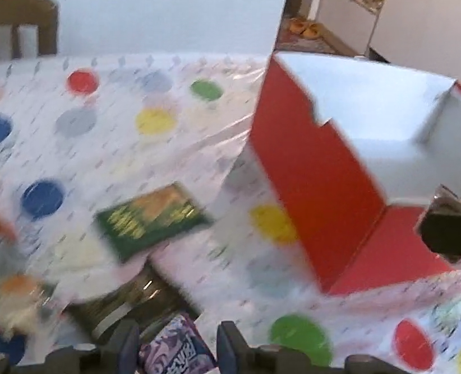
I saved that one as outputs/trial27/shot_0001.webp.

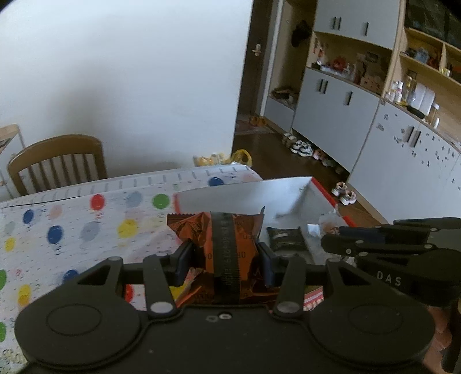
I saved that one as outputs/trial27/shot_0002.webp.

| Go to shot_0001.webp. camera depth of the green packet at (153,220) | 33 cm |
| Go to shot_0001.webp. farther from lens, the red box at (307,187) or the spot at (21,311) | The red box at (307,187) |
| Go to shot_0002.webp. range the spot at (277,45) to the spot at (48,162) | 278 cm |
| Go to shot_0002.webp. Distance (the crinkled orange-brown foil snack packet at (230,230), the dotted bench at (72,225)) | 41 cm |
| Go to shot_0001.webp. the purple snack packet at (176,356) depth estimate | 14 cm |
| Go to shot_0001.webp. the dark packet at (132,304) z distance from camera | 25 cm |
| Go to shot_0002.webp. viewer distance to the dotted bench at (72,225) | 37 cm |
